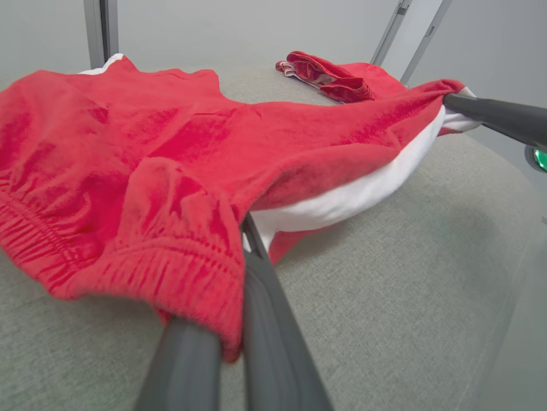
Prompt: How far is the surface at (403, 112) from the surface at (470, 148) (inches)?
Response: 11.1 inches

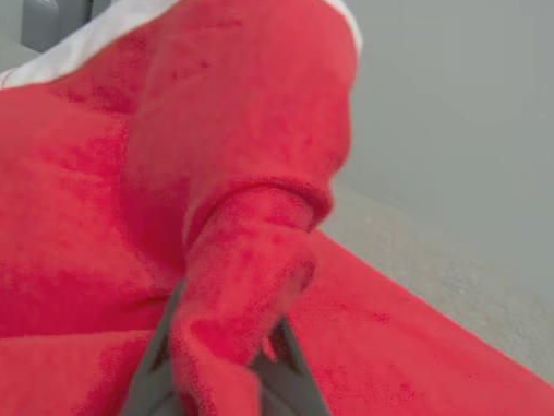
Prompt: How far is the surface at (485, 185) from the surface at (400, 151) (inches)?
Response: 3.8 inches

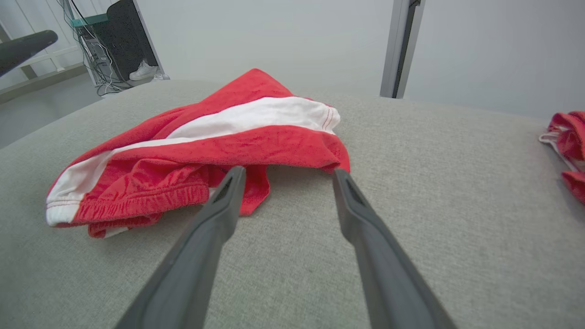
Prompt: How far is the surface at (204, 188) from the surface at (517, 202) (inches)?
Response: 10.0 inches

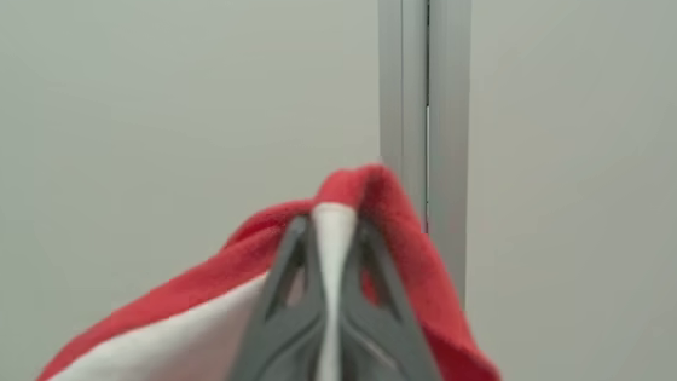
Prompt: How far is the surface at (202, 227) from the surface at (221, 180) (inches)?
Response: 1.9 inches

